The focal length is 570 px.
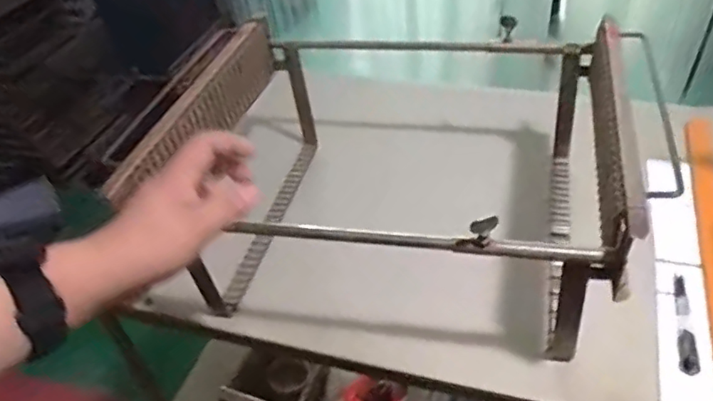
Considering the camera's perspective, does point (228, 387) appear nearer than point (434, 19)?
Yes

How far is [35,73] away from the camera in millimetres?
1630

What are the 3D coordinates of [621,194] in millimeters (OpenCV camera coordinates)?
(225, -5, 471)

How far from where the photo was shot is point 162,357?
1454mm

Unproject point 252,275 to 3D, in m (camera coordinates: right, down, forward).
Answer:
(-0.134, 0.099, 0.750)

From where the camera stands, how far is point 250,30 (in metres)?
0.794

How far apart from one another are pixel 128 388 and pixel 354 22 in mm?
1253

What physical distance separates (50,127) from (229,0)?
64.8 centimetres

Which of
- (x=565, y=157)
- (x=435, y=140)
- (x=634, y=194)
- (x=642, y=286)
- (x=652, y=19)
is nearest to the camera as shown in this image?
(x=634, y=194)

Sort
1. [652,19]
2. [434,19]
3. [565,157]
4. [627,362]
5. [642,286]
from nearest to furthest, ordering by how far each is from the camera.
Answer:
[627,362] → [642,286] → [565,157] → [652,19] → [434,19]

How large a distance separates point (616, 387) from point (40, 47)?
1739 millimetres

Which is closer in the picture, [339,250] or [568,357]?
[568,357]

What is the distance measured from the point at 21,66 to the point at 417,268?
1.380m

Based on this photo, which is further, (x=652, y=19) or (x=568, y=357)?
(x=652, y=19)

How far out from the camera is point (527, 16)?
1.599 metres

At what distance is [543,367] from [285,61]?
0.547 metres

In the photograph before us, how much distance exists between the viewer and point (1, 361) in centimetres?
36.6

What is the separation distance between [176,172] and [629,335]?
498 millimetres

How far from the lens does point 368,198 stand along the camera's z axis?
3.219 ft

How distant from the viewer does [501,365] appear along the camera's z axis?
2.054ft

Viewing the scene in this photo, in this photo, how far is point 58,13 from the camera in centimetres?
156.3

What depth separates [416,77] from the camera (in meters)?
1.602

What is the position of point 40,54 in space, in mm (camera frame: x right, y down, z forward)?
(-900, -416, 1730)
